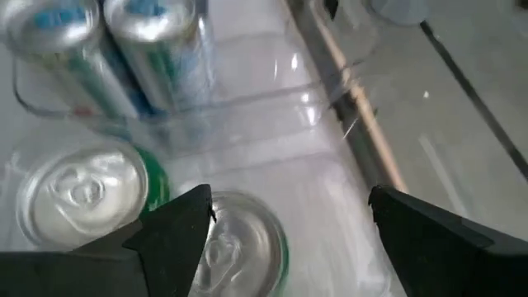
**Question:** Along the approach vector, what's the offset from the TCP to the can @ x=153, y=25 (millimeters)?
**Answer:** Roughly 79 millimeters.

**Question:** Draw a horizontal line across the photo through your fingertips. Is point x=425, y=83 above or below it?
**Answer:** Above.

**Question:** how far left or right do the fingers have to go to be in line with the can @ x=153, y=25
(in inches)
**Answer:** Left 3.1 inches.

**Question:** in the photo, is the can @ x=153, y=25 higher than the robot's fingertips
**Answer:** Yes.

